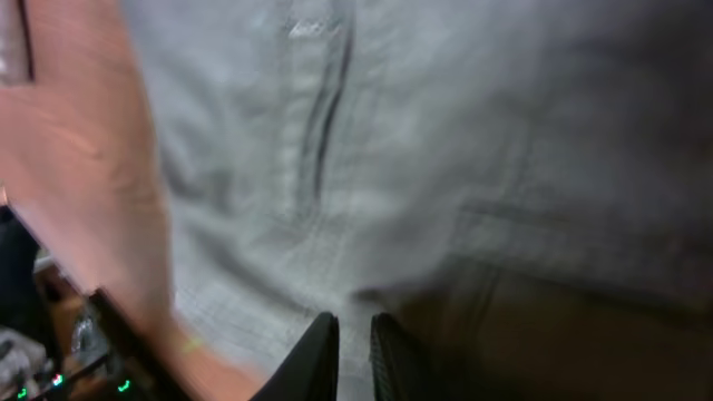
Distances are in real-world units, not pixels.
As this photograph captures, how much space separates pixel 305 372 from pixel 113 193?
0.36m

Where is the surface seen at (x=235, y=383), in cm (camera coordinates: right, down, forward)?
(-9.5, 14.9, 28.9)

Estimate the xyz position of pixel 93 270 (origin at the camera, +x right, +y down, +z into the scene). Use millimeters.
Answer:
(-324, 89, 446)

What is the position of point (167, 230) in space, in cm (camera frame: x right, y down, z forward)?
(-15.1, 2.5, 29.3)

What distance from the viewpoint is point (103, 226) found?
38.5cm

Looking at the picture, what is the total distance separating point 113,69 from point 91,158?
0.12m

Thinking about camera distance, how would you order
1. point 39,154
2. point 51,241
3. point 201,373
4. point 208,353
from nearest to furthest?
point 208,353 < point 201,373 < point 39,154 < point 51,241

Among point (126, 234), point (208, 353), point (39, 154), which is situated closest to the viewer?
point (208, 353)

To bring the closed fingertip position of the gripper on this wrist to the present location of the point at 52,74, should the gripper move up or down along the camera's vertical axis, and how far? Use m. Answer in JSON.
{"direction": "up", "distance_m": 0.161}

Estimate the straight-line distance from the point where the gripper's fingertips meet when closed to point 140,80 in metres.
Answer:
0.25

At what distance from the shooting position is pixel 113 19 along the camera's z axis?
0.26 metres

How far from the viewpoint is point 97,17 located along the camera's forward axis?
0.27 metres

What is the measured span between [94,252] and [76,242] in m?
0.06

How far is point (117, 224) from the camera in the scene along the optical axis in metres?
0.36

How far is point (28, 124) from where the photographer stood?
0.46 metres

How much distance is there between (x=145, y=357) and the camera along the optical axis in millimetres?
380

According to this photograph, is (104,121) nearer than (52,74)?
Yes

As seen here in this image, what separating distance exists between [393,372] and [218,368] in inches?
11.37

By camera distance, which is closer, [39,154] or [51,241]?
[39,154]

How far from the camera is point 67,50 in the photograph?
0.33m

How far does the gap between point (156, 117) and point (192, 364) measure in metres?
0.23

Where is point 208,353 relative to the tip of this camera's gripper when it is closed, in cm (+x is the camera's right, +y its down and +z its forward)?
(-12.3, 9.7, 21.1)

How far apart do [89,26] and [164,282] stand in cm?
22.0

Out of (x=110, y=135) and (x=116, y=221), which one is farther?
(x=116, y=221)

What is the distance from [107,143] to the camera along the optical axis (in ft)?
1.06

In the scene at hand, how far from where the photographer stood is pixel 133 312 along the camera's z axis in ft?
1.29
